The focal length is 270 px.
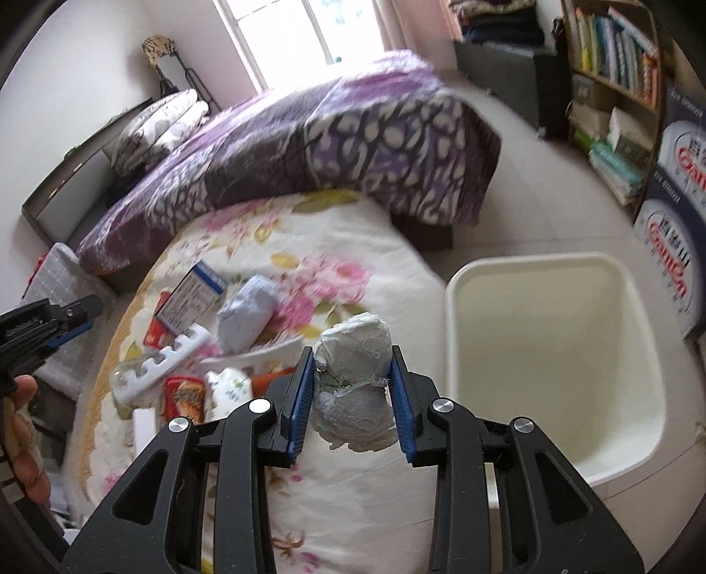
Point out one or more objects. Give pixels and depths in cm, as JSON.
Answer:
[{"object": "floral bedsheet", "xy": [344, 499], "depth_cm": 16.4}, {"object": "white trash bin", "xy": [459, 291], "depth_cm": 24.8}, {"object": "crumpled white paper wad", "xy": [355, 379], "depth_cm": 10.5}]

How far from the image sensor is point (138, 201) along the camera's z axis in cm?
67.4

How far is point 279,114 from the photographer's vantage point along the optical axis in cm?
54.8

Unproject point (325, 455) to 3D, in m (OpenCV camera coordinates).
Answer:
(-0.022, 0.135, 0.190)

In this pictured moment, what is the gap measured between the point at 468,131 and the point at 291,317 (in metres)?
0.415

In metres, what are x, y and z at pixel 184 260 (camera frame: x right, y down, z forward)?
(-0.307, -0.052, 0.426)

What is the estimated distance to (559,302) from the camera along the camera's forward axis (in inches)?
9.03

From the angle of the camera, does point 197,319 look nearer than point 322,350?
No

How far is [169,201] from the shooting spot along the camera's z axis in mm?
556

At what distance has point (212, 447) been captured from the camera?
2.42 inches

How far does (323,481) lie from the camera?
0.177 metres

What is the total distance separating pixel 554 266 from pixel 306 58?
2611mm

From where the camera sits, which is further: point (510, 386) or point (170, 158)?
point (170, 158)

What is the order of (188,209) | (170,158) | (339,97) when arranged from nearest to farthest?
(339,97), (188,209), (170,158)

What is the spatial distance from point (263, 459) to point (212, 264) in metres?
0.381

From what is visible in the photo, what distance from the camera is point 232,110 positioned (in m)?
1.389

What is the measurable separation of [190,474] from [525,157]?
1.092 m

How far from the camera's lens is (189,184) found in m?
0.526
